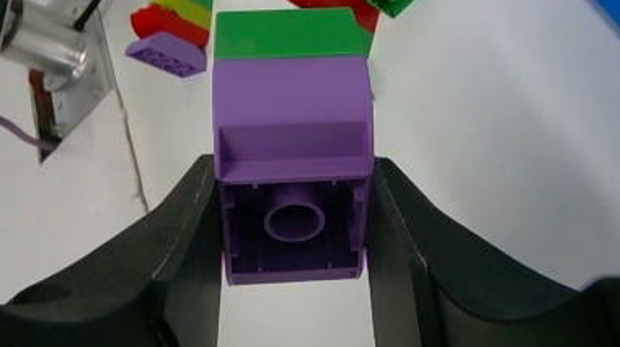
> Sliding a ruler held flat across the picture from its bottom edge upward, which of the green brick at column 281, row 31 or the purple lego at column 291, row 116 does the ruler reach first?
The purple lego.
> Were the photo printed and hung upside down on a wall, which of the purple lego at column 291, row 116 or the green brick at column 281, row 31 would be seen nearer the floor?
The green brick.
